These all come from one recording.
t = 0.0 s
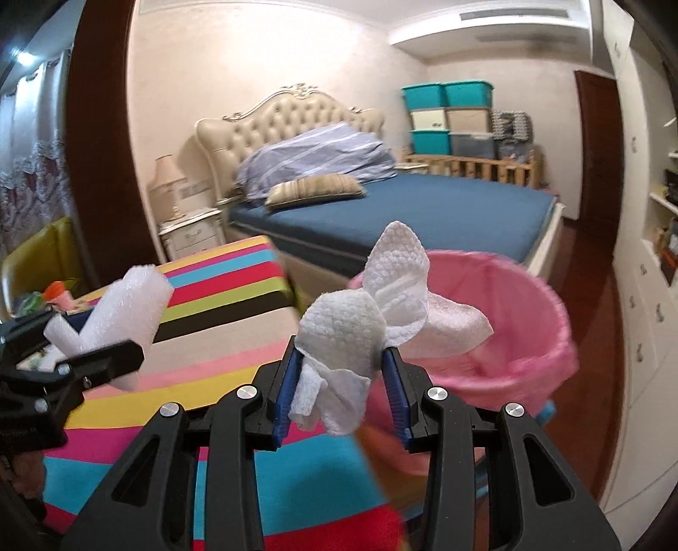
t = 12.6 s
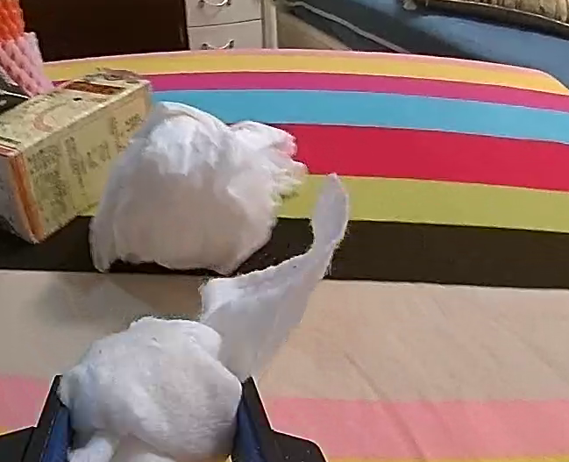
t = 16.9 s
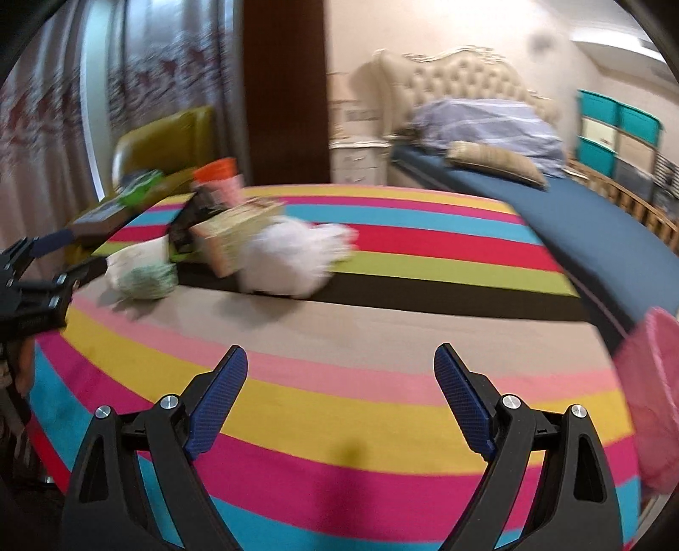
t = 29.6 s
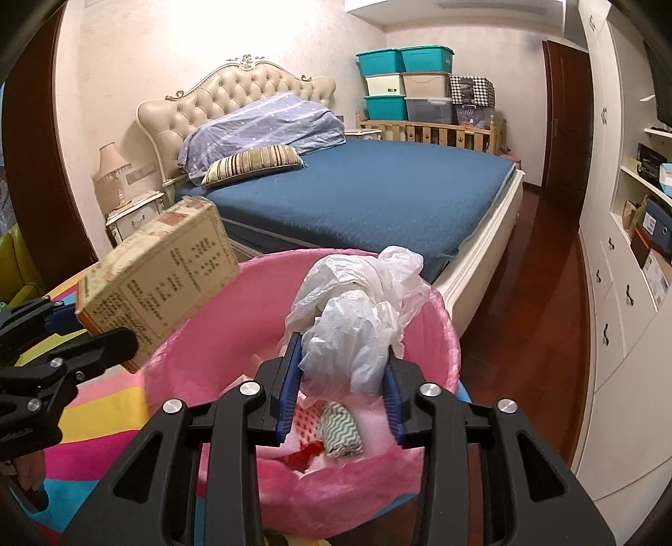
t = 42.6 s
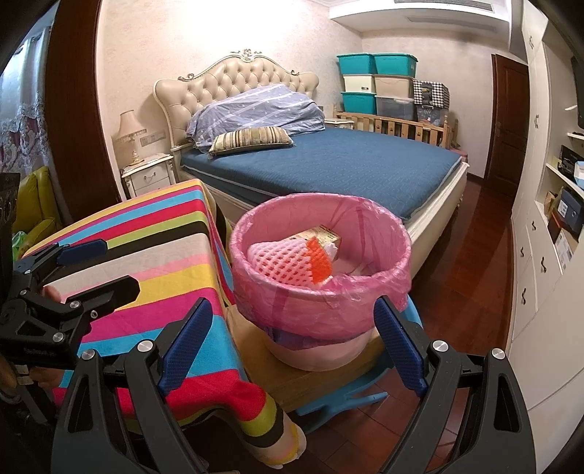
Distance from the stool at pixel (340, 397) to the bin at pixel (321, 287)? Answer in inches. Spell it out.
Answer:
Seventeen inches.
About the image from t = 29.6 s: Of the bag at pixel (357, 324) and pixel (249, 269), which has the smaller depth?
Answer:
The bag at pixel (357, 324).
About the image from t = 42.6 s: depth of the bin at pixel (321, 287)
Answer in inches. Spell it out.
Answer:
Eight inches.
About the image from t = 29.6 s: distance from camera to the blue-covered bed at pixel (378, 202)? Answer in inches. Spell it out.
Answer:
Thirty inches.
